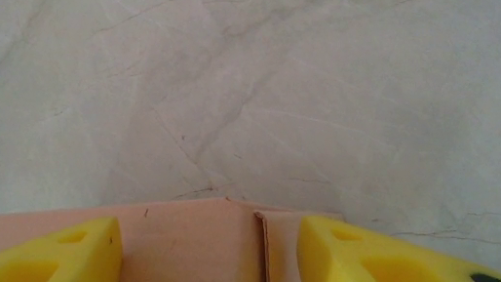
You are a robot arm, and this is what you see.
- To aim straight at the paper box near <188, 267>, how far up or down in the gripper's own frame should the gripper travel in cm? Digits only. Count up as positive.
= -0.4
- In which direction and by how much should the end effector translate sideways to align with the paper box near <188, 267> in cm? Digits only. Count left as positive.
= +0.5
